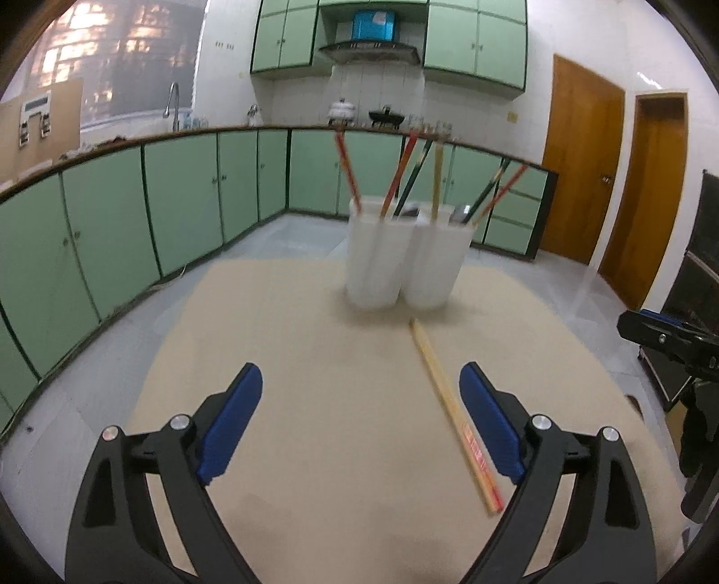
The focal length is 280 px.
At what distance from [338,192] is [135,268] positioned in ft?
5.33

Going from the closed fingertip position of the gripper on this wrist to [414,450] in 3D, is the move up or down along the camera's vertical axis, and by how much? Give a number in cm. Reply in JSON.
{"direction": "down", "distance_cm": 9.0}

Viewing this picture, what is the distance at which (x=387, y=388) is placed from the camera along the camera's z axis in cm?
24.5

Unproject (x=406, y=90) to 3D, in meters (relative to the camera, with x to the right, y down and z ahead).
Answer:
(0.416, -1.851, 1.985)

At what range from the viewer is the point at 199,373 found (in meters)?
0.23

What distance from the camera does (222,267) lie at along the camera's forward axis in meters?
0.41

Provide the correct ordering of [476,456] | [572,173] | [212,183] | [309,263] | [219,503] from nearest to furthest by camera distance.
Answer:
[219,503], [476,456], [309,263], [212,183], [572,173]

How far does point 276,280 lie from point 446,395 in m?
0.28

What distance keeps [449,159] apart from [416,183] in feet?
1.02

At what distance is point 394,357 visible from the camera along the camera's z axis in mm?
282

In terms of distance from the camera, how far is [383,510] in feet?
0.49

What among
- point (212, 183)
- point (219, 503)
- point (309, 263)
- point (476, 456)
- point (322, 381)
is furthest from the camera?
point (212, 183)

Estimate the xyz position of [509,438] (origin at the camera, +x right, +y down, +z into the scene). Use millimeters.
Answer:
(45, 44, 67)

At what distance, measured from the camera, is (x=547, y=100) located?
5.287 feet

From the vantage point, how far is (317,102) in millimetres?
2238

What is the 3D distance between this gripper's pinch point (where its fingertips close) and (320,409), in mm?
115

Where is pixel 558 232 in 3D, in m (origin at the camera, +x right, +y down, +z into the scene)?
(1.992, -0.627, 2.213)

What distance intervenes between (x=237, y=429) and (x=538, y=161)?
2.83m

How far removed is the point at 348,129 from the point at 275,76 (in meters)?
1.19

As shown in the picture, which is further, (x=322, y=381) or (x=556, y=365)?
(x=556, y=365)

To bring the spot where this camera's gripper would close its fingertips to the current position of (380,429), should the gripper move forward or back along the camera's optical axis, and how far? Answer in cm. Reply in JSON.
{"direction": "forward", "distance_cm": 7.7}

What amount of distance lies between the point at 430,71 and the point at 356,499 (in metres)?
2.42

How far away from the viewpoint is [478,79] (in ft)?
4.83

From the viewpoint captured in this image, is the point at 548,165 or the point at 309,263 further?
the point at 548,165

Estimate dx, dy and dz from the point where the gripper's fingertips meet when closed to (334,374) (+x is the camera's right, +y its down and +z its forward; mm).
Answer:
(-25, 42, 125)

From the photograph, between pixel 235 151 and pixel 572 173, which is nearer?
pixel 235 151

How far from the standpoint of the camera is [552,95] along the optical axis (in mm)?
1556
